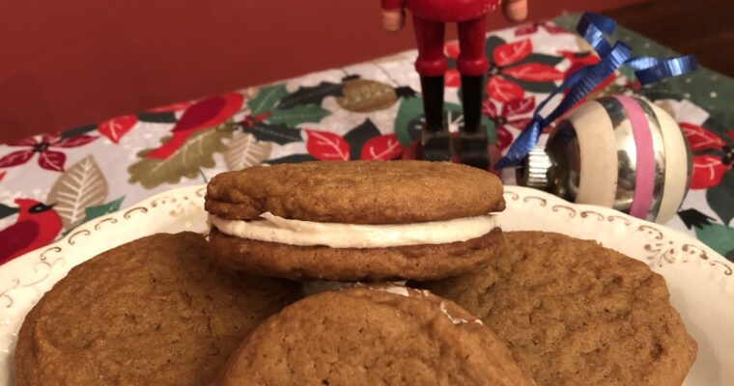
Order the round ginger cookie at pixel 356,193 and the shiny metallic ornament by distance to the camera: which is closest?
the round ginger cookie
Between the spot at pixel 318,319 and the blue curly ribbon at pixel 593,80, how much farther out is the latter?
about 12.4cm
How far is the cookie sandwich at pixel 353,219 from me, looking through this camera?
about 27.0cm
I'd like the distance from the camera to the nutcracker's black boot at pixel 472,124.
about 40.0cm
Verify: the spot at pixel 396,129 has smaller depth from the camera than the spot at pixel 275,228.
no
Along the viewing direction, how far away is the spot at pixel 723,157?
about 41.4cm
